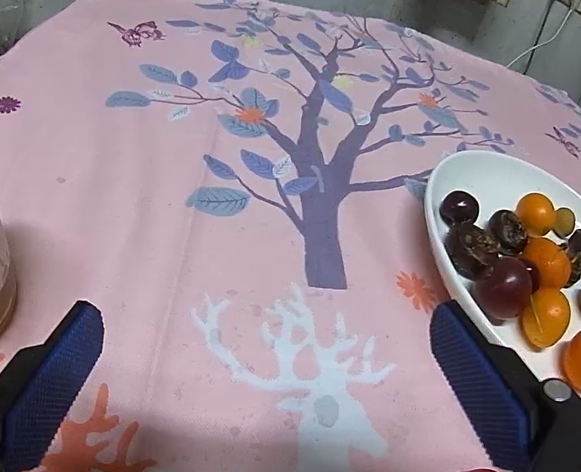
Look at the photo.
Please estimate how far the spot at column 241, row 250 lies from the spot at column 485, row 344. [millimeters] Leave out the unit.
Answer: 172
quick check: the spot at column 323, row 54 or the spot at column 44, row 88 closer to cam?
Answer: spot at column 44, row 88
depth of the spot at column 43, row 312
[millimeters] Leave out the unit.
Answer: 179
